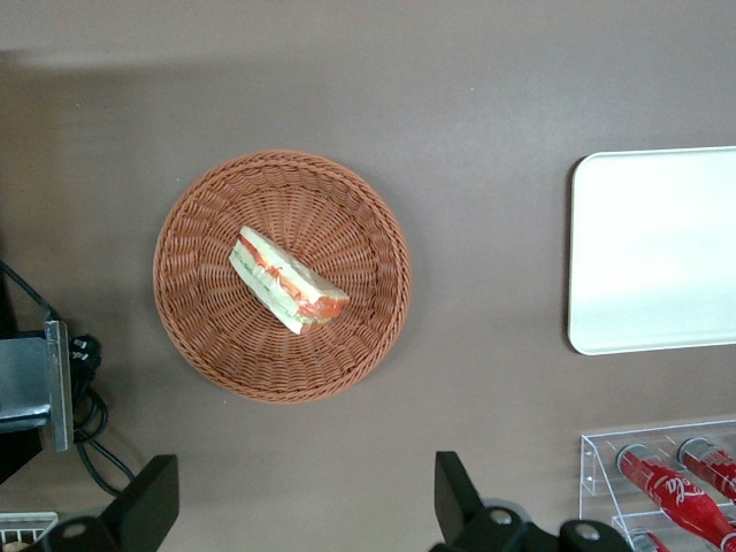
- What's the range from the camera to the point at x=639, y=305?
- Approximately 60.0 cm.
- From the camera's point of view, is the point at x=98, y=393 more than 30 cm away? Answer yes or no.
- Yes.
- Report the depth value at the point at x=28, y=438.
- Approximately 55.5 cm.
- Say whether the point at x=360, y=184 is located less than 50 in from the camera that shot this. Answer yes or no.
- Yes.
